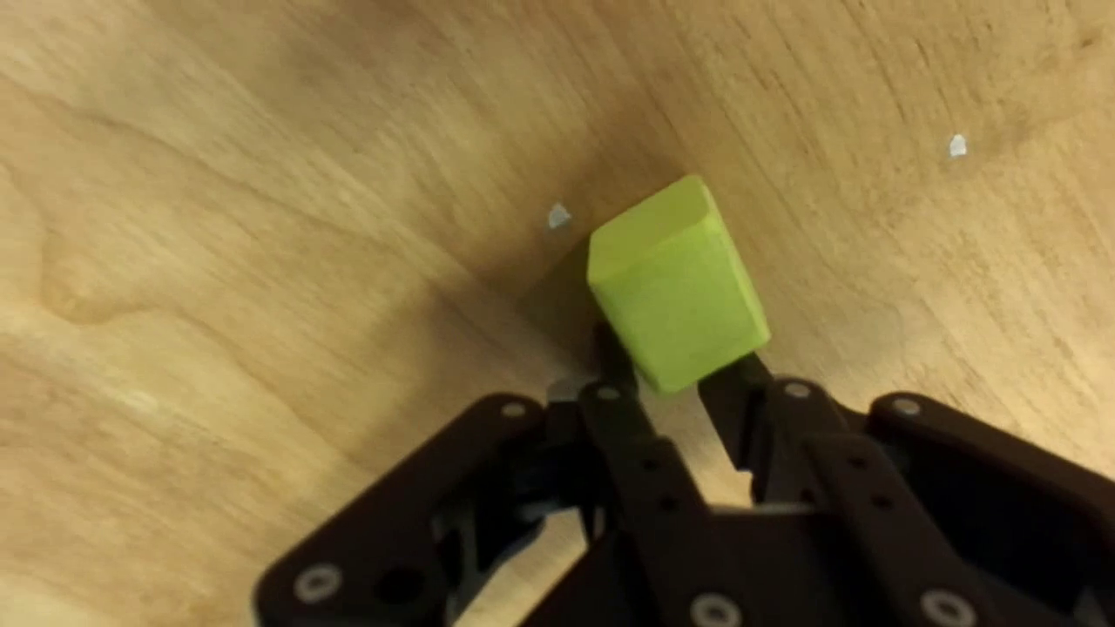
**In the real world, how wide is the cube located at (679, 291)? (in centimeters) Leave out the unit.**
3.0

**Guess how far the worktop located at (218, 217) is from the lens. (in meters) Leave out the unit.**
0.146

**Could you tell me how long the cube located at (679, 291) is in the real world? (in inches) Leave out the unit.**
1.7

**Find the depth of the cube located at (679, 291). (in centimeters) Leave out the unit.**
13.1

